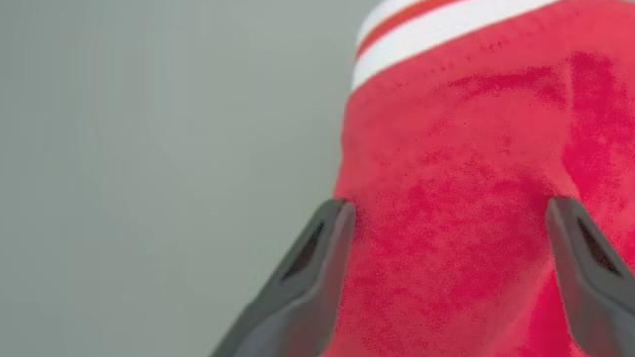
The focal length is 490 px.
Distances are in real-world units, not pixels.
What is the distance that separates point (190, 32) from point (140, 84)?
3.9cm

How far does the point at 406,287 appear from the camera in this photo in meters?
0.110

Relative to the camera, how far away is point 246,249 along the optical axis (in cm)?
27.8

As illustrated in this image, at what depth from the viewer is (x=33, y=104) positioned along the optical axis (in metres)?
0.286

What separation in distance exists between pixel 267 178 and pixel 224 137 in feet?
0.106

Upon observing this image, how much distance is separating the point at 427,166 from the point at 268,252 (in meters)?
0.186

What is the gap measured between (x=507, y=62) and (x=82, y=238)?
24.5cm

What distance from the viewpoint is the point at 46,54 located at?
0.289m

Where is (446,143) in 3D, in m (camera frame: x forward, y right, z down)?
(0.103, 0.028, -0.008)

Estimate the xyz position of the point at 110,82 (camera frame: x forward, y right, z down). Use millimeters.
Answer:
(288, -107, -51)

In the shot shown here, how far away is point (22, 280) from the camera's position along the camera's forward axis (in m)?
0.276

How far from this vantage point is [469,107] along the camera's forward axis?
0.102 metres

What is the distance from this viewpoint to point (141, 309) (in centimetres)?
27.4

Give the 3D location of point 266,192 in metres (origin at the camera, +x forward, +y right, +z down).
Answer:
(0.282, -0.026, 0.008)

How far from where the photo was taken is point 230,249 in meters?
0.279

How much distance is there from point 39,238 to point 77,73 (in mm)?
87

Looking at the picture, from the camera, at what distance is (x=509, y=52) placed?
0.326 feet

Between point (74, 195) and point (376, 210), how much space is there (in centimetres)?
21.8
